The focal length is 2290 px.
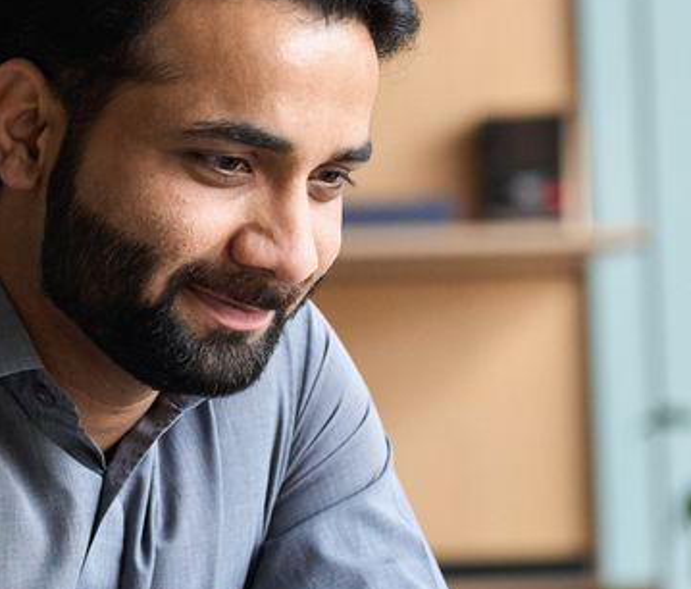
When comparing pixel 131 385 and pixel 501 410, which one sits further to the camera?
pixel 501 410

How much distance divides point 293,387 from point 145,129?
0.93 feet

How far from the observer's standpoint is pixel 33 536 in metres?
1.49

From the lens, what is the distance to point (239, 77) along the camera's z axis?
149 centimetres

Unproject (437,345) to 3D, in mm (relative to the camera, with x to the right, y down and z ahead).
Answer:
(161, 89, 4004)

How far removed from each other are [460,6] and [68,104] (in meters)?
2.50

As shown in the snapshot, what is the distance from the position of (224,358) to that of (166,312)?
53mm

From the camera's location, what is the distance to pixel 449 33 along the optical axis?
403 centimetres

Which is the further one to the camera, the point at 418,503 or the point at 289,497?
the point at 418,503

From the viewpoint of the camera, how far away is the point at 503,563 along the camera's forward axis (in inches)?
156

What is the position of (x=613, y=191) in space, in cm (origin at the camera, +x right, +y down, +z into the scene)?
(48, -18, 411)

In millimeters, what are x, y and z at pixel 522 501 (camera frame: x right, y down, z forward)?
(307, 359, 3975)

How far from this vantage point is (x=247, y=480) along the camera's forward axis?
167cm

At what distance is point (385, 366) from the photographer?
3.99 metres

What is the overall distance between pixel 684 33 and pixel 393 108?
55 cm

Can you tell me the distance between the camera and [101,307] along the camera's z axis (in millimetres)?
1525

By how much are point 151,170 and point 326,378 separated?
0.31m

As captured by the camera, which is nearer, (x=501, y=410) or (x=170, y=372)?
(x=170, y=372)

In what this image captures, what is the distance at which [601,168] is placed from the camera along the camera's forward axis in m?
4.10

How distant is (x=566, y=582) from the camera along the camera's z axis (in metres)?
3.89

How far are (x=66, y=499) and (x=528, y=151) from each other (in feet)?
8.04
